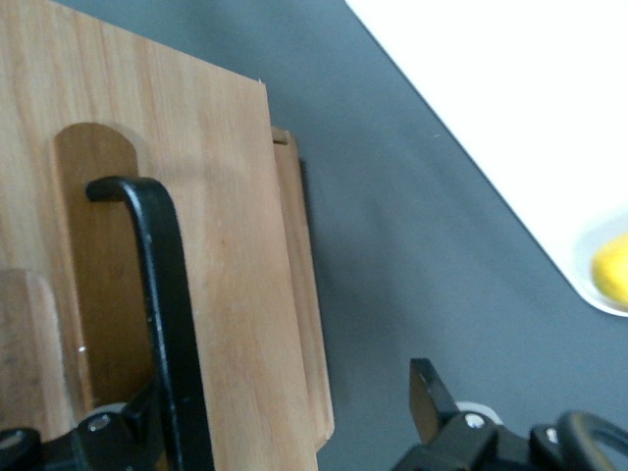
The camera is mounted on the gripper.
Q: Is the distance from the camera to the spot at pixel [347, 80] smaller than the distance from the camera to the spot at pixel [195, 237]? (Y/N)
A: N
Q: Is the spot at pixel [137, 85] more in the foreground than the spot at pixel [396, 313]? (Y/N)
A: Y
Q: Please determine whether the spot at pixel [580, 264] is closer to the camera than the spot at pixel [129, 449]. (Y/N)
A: N
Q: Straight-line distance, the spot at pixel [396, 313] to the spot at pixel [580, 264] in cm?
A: A string stretched from the spot at pixel [396, 313] to the spot at pixel [580, 264] would measure 15.6 cm.
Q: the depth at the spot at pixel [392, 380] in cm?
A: From the viewpoint of this photo, the spot at pixel [392, 380] is 37.3 cm away.
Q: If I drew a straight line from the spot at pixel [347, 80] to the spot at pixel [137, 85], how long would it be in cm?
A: Going straight from the spot at pixel [347, 80] to the spot at pixel [137, 85] covers 25.0 cm.
